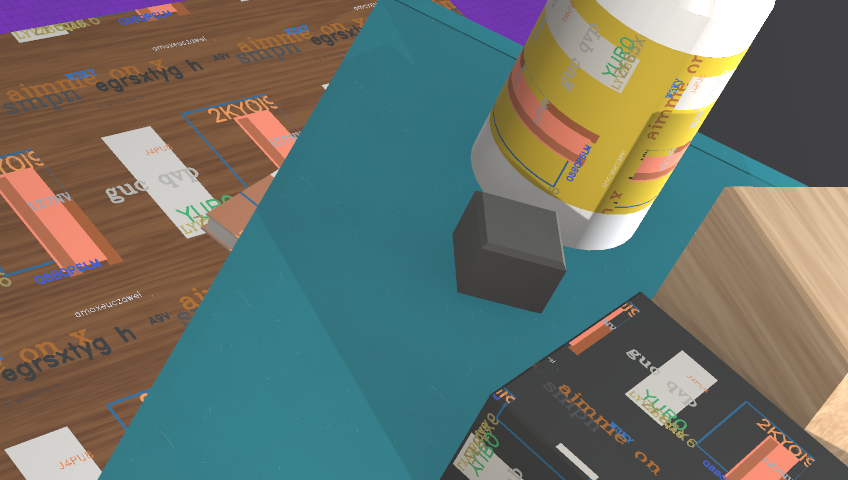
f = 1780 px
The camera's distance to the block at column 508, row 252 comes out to 19.1in.
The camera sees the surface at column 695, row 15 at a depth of 18.8in.
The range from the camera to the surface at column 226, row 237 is 38.1in.
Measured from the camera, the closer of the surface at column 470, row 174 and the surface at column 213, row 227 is the surface at column 470, row 174.
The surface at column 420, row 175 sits 20.8in from the camera.
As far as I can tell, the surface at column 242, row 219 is 38.4in from the camera.
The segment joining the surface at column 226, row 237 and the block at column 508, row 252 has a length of 19.7in.
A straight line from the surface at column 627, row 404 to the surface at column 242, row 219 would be 22.6in long.
